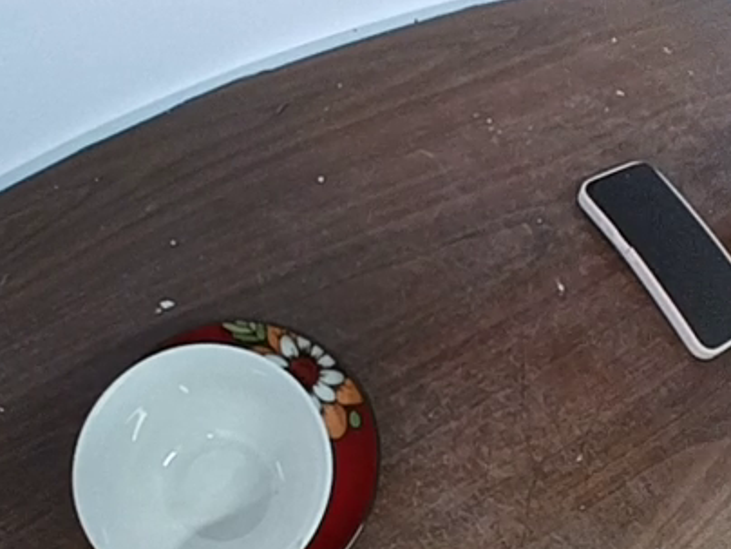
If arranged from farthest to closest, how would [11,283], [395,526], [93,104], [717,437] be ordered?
[93,104], [11,283], [717,437], [395,526]

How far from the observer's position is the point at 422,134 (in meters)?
0.454

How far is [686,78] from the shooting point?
518mm

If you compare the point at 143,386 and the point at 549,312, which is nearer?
the point at 143,386

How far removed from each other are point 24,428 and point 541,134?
423mm

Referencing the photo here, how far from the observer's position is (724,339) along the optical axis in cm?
35.1

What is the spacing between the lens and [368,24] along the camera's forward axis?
0.538 metres

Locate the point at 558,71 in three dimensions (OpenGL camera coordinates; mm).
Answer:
(171, 182, -507)

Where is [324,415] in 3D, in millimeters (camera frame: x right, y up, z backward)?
(-22, -77, -324)

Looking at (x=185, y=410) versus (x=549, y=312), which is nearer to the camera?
(x=185, y=410)

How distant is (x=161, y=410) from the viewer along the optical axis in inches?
10.87

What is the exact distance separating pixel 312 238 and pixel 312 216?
18 millimetres

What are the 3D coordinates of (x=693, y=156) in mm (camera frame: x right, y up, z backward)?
(274, 104, -457)

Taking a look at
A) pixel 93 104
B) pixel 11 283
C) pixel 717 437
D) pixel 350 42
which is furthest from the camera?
pixel 350 42

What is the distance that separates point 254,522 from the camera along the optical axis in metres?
0.277

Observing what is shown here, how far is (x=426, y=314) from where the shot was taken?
14.53 inches

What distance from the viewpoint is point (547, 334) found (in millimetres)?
363

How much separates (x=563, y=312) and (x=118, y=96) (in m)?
0.380

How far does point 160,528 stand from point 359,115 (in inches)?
13.02

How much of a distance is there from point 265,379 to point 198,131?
257mm

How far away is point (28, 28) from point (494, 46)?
1.275 ft

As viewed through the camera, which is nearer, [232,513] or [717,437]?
[232,513]

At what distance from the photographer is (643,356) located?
0.356m
